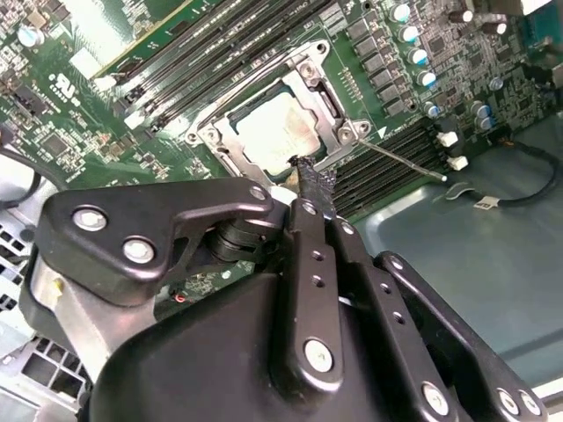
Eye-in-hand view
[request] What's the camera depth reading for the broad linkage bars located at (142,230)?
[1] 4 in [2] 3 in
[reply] [2] 3 in
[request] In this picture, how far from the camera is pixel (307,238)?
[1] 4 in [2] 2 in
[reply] [1] 4 in
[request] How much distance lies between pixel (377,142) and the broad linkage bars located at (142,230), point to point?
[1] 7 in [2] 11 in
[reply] [1] 7 in
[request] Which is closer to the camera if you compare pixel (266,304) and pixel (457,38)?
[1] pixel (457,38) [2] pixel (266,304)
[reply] [2] pixel (266,304)
